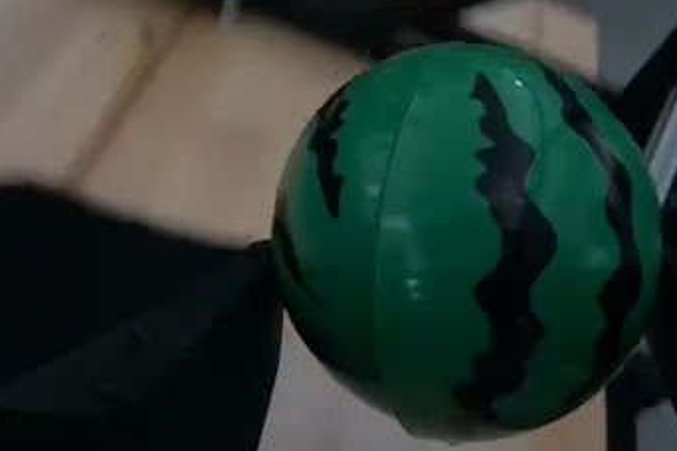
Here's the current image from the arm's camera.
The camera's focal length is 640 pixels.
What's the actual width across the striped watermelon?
0.057 m or so.
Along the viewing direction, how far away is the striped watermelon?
Roughly 0.081 m.
